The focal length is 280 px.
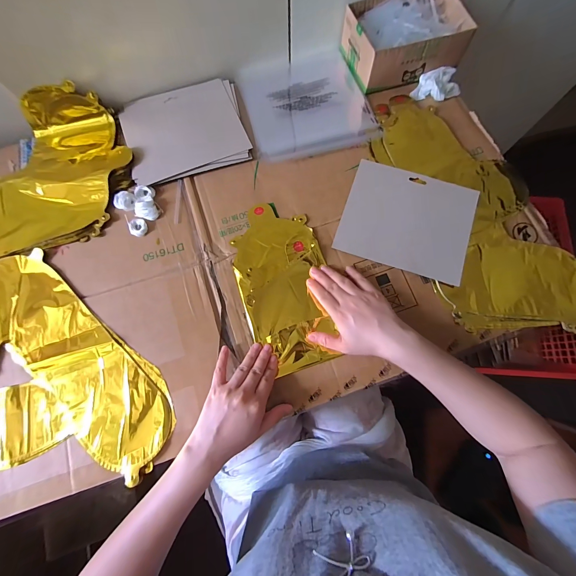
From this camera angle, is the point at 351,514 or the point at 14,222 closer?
the point at 351,514

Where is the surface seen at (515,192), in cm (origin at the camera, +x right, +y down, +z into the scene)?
(36.7, -15.4, 45.1)

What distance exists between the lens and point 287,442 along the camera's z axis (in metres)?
0.498

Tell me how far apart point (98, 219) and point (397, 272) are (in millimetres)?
474

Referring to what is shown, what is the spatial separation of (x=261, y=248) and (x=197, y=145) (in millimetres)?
220

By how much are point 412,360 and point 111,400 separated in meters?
0.398

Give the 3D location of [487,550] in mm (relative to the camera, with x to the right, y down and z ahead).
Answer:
(162, 213, 227)

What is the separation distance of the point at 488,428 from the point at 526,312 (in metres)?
0.189

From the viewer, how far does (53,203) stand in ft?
1.454

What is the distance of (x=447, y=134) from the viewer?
47.5cm

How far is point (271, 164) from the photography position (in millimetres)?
474

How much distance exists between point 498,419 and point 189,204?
0.510m

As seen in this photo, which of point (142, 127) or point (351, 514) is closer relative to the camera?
point (351, 514)

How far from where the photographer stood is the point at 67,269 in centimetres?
42.9

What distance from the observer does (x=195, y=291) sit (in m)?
0.416

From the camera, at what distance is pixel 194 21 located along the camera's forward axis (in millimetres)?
557

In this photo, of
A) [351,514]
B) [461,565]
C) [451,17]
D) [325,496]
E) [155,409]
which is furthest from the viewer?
[451,17]

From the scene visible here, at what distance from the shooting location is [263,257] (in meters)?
0.427

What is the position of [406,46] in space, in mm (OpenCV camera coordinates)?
(189, -388, 449)

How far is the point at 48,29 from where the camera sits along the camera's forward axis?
0.419 meters

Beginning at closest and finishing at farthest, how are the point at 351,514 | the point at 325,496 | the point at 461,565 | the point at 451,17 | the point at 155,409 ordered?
1. the point at 461,565
2. the point at 351,514
3. the point at 325,496
4. the point at 155,409
5. the point at 451,17

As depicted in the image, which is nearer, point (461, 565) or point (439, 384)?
point (461, 565)

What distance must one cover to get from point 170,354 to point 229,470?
257 millimetres
